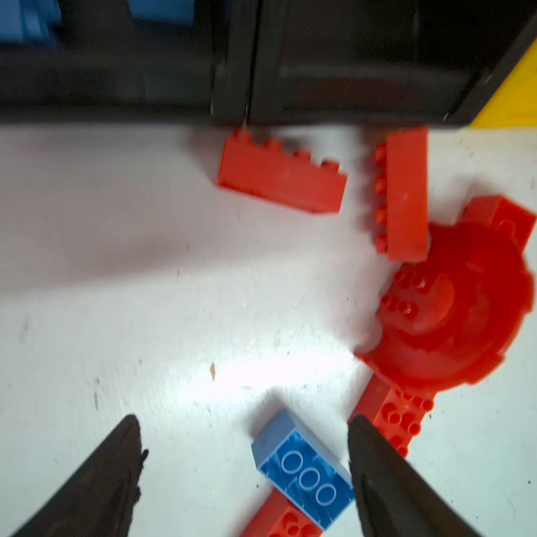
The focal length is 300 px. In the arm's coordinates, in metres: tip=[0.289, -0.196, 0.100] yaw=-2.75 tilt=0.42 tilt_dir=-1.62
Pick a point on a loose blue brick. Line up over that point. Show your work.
Loose blue brick: pixel (302, 474)
Spot straight below the gripper: (214, 340)
Offset right in the image ≈ 0.051 m
Offset up in the image ≈ -0.076 m
Image right, in the arm's axes = (cos(yaw), sin(yaw)) = (cos(-2.75), sin(-2.75)) = (-0.924, -0.382)
Image up, in the arm's axes = (-sin(yaw), cos(yaw)) = (0.382, -0.924)
Move = offset right · image right + offset up · image up = 0.051 · (-0.924, -0.382) + (-0.076) · (0.382, -0.924) = (-0.076, 0.051) m
Target = tip + move = (0.289, -0.196) + (-0.076, 0.051) = (0.213, -0.145) m
Distance to move = √((-0.076)² + 0.051²) = 0.092 m
Lined up already (within 0.02 m)? 0.092 ≥ 0.02, so no
